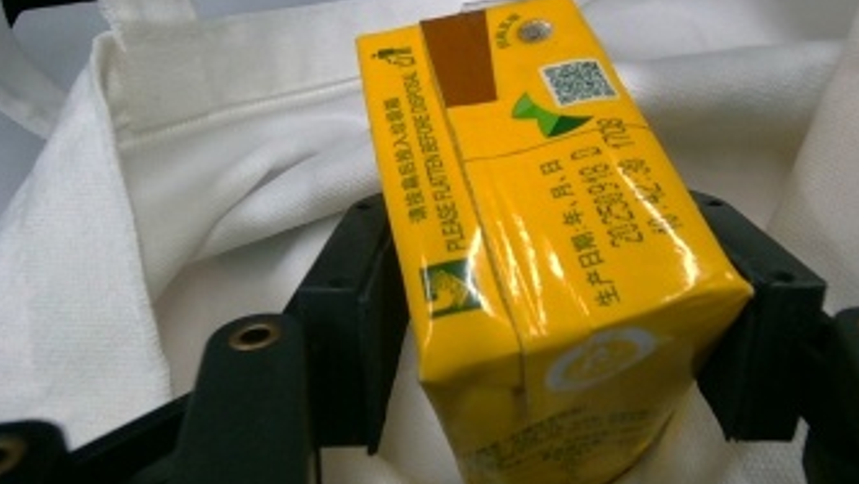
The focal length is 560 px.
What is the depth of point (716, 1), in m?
0.187
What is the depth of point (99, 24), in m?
0.284
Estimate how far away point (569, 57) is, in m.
0.080
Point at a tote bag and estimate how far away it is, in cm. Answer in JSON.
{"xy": [204, 148], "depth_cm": 15.5}
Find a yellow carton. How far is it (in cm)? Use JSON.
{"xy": [579, 292], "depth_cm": 6.2}
